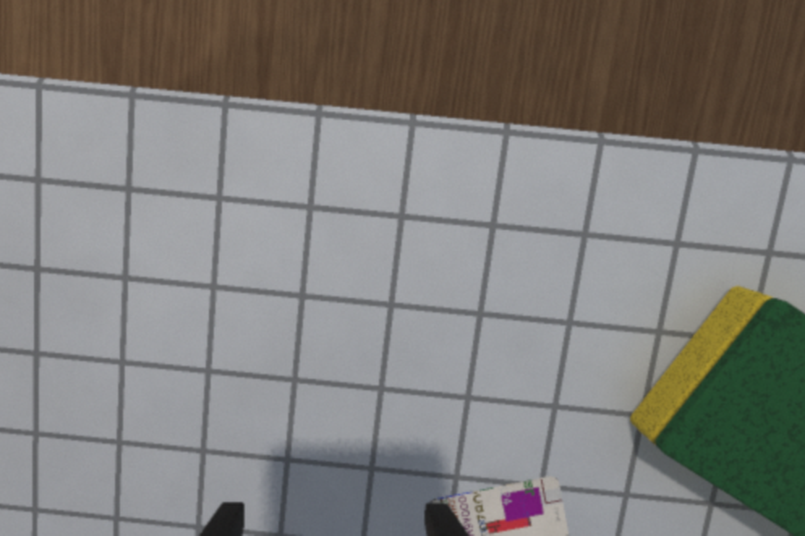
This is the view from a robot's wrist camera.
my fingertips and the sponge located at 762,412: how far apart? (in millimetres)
approximately 168 millimetres
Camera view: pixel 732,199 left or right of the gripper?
right
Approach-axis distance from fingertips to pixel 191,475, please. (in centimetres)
approximately 10.9 centimetres
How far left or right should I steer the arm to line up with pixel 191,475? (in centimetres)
6.0 centimetres to the left
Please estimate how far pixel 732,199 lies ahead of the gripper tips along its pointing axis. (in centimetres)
approximately 9.6 centimetres
